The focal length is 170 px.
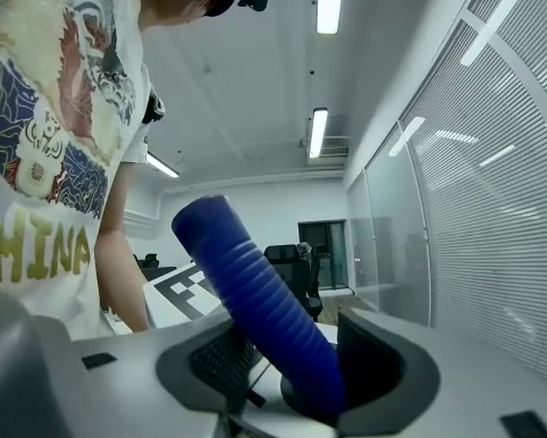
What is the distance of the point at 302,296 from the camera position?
57.84 inches

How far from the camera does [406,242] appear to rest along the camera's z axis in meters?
1.531

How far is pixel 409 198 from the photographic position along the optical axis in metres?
1.491

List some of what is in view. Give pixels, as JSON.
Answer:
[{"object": "handle", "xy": [262, 303]}]

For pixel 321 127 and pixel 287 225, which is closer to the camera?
pixel 321 127

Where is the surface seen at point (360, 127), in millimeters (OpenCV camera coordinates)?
(1616, -1771, 2783)

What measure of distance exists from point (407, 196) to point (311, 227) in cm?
282.5

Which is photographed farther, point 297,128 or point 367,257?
point 297,128

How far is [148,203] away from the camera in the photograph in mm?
4295

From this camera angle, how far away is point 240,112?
299.5 centimetres

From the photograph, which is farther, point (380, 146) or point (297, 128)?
point (297, 128)

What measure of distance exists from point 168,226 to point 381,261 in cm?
523.1

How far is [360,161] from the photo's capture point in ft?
9.694

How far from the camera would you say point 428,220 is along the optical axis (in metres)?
1.190

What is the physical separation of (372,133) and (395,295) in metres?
2.414

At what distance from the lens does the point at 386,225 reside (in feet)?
6.703

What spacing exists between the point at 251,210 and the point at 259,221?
366 mm

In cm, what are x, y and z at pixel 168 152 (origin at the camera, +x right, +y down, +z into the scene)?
(-264.7, -165.2, 385.6)
